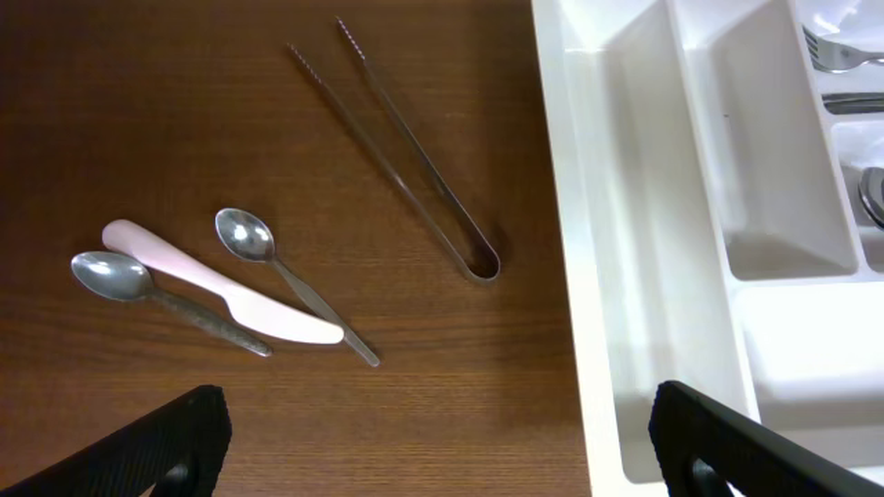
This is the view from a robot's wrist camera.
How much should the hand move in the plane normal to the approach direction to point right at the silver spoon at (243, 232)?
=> left 126 millimeters and down 42 millimeters
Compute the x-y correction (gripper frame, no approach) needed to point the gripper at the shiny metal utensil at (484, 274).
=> right 27 millimeters and down 74 millimeters
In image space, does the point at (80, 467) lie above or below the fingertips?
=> below
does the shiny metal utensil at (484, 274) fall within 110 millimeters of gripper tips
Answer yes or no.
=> no
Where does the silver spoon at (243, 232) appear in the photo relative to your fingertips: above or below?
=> above
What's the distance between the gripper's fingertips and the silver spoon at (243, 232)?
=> about 230 millimeters
